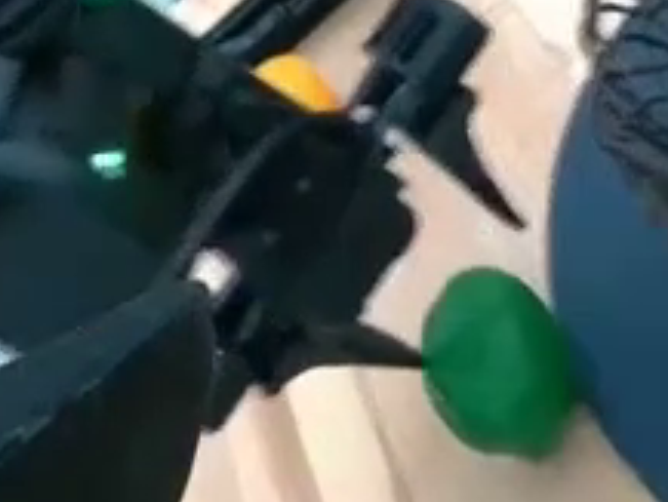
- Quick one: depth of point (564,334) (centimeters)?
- 46.3 cm
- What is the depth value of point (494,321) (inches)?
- 16.8 in
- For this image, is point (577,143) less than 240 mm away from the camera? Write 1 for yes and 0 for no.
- 0
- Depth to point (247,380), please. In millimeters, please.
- 369 mm
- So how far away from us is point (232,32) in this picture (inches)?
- 29.9 in
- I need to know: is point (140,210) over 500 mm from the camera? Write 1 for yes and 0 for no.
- 0
